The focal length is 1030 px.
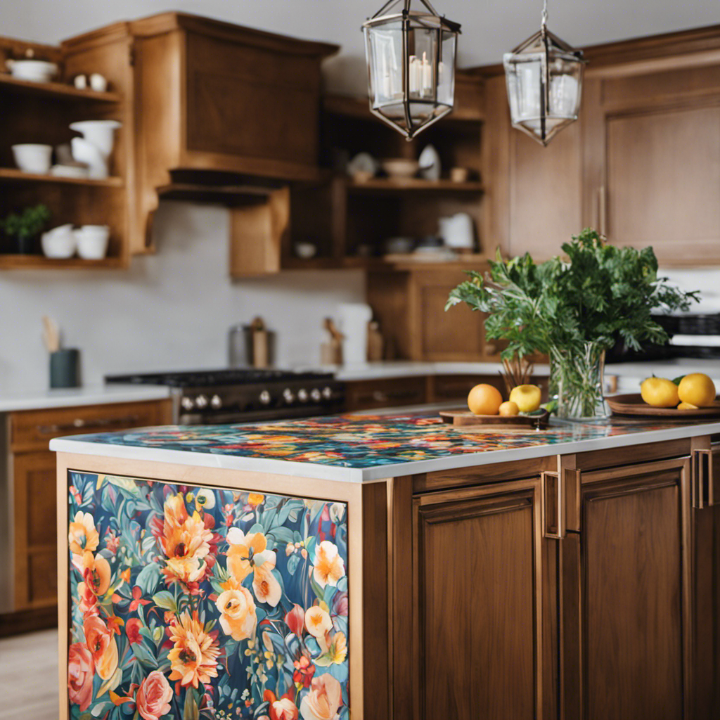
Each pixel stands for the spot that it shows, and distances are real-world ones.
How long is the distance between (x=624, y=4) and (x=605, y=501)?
3.64 meters

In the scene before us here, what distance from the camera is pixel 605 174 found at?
5.16 m

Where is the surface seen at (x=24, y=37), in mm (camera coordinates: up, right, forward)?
(1379, -1433, 4402)

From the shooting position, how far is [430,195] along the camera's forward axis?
19.2 feet

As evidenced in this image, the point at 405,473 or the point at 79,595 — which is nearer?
the point at 405,473

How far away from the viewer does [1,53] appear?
4258mm

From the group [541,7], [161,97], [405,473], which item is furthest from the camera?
[541,7]

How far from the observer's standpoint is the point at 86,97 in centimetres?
434

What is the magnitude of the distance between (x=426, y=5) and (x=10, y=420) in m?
2.30

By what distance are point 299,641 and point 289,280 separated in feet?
12.3

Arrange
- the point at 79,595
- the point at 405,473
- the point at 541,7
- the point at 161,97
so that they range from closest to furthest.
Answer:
the point at 405,473 < the point at 79,595 < the point at 161,97 < the point at 541,7

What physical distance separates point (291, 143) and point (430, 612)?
330 cm

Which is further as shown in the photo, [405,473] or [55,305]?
[55,305]

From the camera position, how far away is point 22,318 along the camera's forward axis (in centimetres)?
443

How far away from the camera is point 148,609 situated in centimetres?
221

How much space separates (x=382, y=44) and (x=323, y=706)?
1381 millimetres

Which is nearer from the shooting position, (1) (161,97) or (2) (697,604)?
(2) (697,604)

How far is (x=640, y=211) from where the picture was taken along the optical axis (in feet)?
16.6

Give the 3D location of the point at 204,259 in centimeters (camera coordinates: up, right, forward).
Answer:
(51, -78, 515)

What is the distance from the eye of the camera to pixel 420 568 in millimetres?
1961

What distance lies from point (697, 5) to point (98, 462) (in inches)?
159

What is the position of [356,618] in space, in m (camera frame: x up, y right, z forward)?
(-0.46, -0.01, 1.85)

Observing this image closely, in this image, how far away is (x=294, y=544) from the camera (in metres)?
1.95
